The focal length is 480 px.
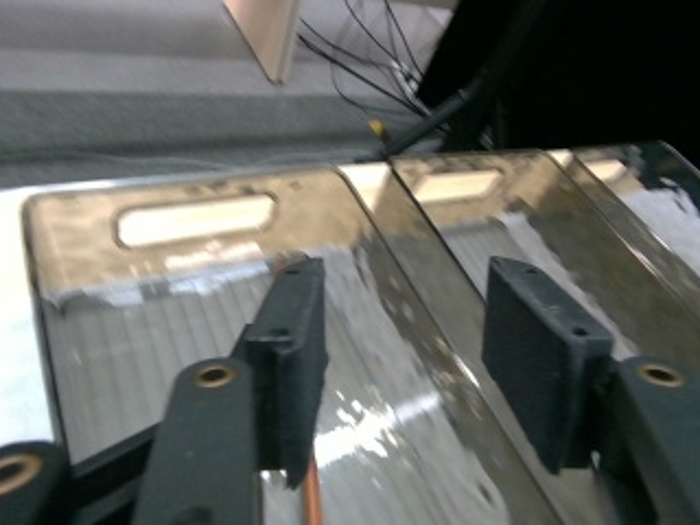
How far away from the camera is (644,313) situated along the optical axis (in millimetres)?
316

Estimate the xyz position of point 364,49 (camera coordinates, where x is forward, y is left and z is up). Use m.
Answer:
(2.035, -0.063, 0.917)

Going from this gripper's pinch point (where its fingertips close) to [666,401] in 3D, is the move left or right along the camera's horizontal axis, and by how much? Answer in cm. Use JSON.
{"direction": "right", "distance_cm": 2.7}

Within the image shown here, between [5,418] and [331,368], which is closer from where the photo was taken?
[5,418]

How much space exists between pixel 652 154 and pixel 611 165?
56 mm

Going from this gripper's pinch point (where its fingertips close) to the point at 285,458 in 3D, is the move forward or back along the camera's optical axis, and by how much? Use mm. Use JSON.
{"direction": "back", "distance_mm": 38}

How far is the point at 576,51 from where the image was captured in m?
1.21

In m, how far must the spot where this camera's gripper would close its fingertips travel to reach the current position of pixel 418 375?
0.14

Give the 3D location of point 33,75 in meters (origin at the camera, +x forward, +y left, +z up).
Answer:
(1.349, 0.881, 0.523)

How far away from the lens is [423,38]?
1953mm

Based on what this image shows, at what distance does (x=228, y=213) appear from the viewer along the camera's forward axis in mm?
266

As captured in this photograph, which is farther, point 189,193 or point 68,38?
point 68,38

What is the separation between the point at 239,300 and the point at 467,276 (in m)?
0.14

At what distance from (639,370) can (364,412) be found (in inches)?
8.41

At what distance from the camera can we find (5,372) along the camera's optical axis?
0.748 ft

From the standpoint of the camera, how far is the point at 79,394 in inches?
9.06

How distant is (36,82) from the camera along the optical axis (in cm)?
133.6

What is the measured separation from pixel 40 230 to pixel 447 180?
24.6 cm

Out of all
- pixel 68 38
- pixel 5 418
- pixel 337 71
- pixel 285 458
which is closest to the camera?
pixel 285 458

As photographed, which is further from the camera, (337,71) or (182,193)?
(337,71)

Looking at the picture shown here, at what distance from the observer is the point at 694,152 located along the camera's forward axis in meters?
1.00

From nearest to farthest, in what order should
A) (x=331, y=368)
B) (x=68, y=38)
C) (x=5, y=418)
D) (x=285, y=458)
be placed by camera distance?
(x=285, y=458)
(x=5, y=418)
(x=331, y=368)
(x=68, y=38)

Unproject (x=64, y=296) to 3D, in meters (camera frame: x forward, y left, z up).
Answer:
(0.257, 0.152, -0.018)

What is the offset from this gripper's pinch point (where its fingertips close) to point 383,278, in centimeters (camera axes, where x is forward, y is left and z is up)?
(14.3, -0.5, -0.1)

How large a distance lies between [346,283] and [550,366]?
21.9cm

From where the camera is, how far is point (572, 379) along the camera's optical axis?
0.07 m

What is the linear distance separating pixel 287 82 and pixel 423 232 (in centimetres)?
161.4
